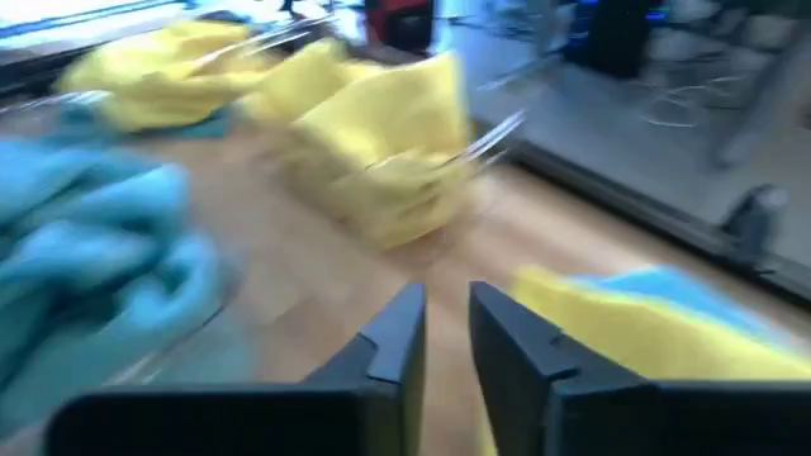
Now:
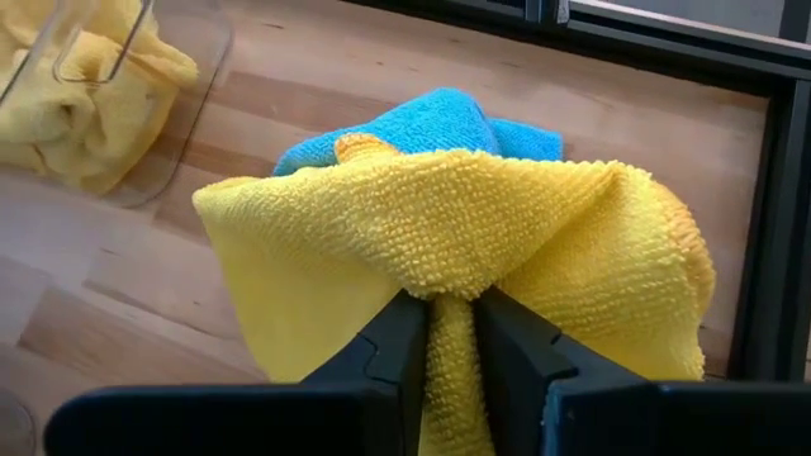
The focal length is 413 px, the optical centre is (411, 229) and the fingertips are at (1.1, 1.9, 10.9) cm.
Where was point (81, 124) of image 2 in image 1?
[423, 198]
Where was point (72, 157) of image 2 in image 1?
[399, 215]
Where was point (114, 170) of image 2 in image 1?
[415, 231]
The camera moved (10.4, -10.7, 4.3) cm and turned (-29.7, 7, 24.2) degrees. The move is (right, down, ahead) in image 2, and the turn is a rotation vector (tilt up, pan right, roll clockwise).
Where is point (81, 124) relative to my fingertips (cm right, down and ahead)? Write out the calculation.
In image 1: (423, 198)
Lens distortion: small
Without the rotation = (423, 198) rotated by (29.7, -7, -24.2) degrees = (302, -34)
Disparity in x = 302 - 81 = 221 px
Pixels from centre = 302 - 411 = -109 px
Depth = (focal length × move right - pixels from centre × move ahead) / disparity = (413 × 10.4 - (-109) × 4.3) / 221 = (4295.2 - (-468.7)) / 221 = 4763.9 / 221 = 21.6 cm
Right of the camera ≈ -17.5 cm
Down from the camera ≈ -5.6 cm
From the fingertips = (right, down, depth) - fingertips = (-17.5, -5.6, 21.6) - (1.1, 1.9, 10.9) = (-18.6, -7.5, 10.7) cm
If I closed now, would that point be between the fingertips? no
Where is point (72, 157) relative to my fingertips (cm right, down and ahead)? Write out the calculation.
In image 1: (399, 215)
Lens distortion: small
Without the rotation = (399, 215) rotated by (29.7, -7, -24.2) degrees = (286, 0)
Disparity in x = 286 - 72 = 214 px
Pixels from centre = 286 - 411 = -125 px
Depth = (focal length × move right - pixels from centre × move ahead) / disparity = (413 × 10.4 - (-125) × 4.3) / 214 = (4295.2 - (-537.5)) / 214 = 4832.7 / 214 = 22.6 cm
Right of the camera ≈ -18.8 cm
Down from the camera ≈ -4.0 cm
From the fingertips = (right, down, depth) - fingertips = (-18.8, -4.0, 22.6) - (1.1, 1.9, 10.9) = (-19.9, -5.9, 11.7) cm
If I closed now, would that point be between the fingertips? no
